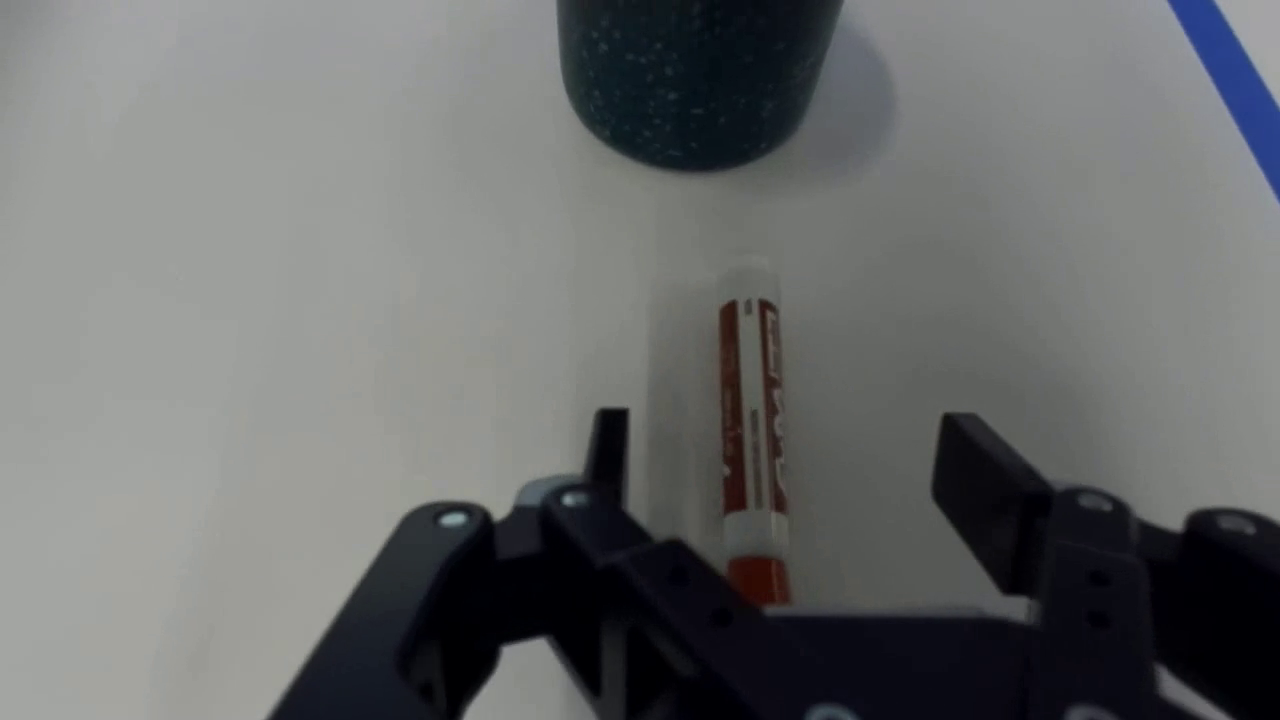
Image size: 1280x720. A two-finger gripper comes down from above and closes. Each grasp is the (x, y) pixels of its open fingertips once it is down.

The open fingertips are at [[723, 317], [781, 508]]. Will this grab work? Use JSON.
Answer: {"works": false, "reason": "too_narrow"}

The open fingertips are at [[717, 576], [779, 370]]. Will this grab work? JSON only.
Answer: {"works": false, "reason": "finger_hits_object"}

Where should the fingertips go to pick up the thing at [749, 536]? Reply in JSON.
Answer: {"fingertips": [[681, 413], [818, 419]]}

